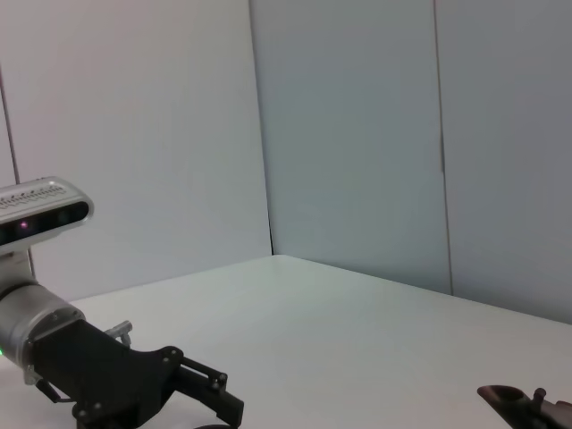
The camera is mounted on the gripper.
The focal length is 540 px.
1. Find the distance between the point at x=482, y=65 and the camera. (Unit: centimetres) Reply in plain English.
I'd say 61.0cm.
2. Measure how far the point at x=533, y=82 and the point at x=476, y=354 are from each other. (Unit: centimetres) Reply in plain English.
Somewhere around 28.4cm.
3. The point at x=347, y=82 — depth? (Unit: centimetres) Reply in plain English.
Its depth is about 77.9cm.
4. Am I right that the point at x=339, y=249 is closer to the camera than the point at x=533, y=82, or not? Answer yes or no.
no
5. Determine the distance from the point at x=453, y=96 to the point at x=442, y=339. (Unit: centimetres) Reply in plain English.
The distance is about 28.7cm.
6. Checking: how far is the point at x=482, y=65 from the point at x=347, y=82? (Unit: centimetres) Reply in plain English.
Just about 21.7cm.
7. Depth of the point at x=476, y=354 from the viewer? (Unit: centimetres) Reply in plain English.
Roughly 50.7cm.
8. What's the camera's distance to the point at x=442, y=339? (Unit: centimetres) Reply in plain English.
It's about 54.7cm away.
